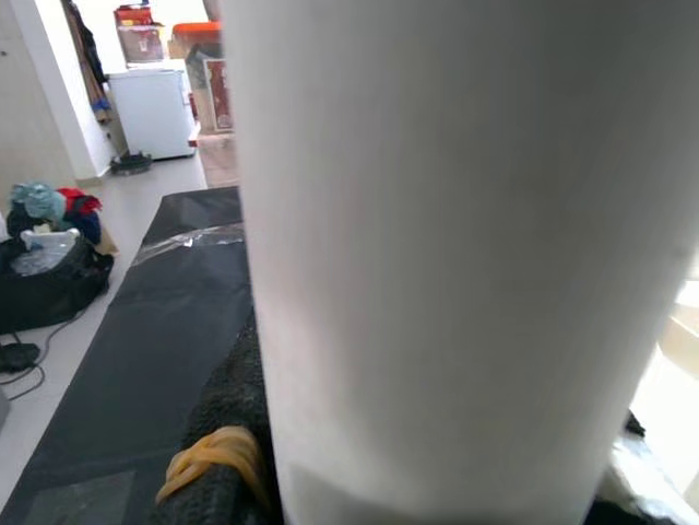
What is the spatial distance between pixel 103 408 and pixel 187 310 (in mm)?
133

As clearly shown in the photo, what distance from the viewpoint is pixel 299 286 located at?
0.05 metres

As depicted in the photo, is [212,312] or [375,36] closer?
[375,36]

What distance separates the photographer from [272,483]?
2.58 inches

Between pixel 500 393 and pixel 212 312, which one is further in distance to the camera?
pixel 212 312

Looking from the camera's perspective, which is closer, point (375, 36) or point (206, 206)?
point (375, 36)

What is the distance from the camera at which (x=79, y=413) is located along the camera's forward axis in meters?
0.35

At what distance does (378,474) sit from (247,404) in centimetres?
2.2

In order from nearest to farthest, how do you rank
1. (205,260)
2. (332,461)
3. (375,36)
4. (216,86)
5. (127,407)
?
(375,36), (332,461), (127,407), (205,260), (216,86)

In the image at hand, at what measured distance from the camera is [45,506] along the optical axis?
0.29m

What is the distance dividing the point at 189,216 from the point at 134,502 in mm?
475

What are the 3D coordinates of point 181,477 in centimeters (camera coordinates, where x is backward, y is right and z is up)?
(-6.1, -2.4, -3.0)

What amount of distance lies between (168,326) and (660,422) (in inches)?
16.60

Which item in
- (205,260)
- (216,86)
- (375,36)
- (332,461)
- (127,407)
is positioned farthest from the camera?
(216,86)

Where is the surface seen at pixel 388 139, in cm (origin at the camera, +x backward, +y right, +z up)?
(-4.0, 0.3, 1.1)

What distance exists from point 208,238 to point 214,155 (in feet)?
2.19

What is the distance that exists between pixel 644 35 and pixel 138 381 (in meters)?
0.42

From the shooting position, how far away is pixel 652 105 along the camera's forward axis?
37mm

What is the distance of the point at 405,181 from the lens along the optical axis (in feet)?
0.14

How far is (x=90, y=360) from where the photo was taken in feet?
1.35

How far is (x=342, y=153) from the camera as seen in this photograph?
4.2 cm

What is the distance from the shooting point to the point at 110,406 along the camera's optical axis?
0.36 m

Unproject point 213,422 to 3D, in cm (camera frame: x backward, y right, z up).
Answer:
(-6.5, -2.1, -2.4)
